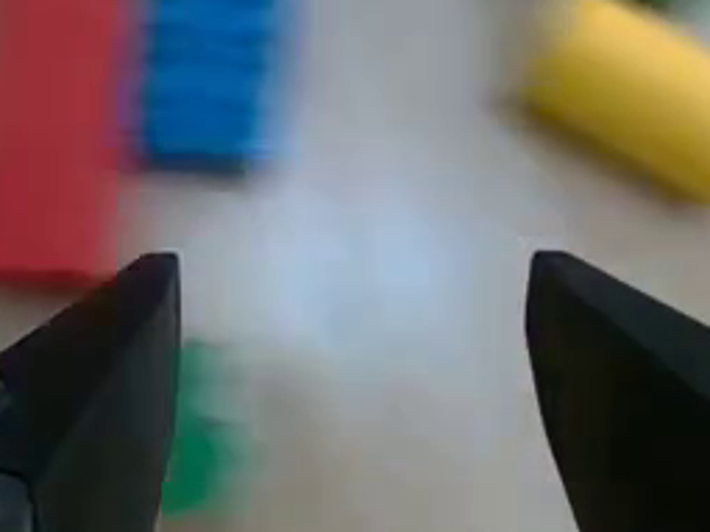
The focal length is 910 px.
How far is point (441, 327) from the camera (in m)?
0.204
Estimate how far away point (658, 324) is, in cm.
8.3
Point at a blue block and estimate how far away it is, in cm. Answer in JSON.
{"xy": [210, 29], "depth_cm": 19.5}
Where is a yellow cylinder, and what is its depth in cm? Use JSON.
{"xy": [669, 96], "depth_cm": 19.6}
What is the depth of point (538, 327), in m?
0.102
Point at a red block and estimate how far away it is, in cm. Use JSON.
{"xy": [59, 110], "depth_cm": 17.9}
